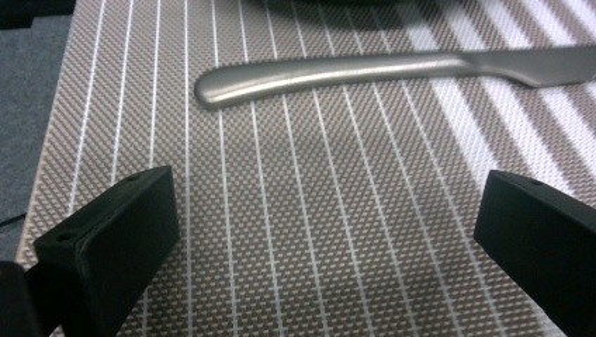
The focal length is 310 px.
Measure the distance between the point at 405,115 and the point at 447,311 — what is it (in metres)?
0.07

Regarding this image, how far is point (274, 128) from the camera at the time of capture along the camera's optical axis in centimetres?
11.7

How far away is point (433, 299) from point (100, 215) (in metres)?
0.09

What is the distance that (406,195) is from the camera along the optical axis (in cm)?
10.6

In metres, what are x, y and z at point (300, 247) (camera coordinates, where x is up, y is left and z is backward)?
(-0.025, -0.001, -0.097)

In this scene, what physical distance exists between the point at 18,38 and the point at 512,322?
4.441ft

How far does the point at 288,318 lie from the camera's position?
8.8 cm

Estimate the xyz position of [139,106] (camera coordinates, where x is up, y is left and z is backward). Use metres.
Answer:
(0.025, 0.062, -0.119)

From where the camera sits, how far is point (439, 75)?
0.430ft

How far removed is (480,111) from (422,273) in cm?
7.2

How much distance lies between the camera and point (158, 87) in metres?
0.12

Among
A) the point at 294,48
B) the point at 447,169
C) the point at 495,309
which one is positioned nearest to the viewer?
the point at 495,309

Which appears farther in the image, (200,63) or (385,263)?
(200,63)

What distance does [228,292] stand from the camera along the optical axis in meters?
0.09

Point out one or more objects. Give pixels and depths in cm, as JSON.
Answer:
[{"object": "knife", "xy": [394, 72], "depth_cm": 13.1}, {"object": "striped placemat", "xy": [338, 211], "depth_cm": 10.3}]

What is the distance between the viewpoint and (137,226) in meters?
0.07

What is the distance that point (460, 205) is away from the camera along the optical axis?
105 millimetres

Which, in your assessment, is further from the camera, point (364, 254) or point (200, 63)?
point (200, 63)
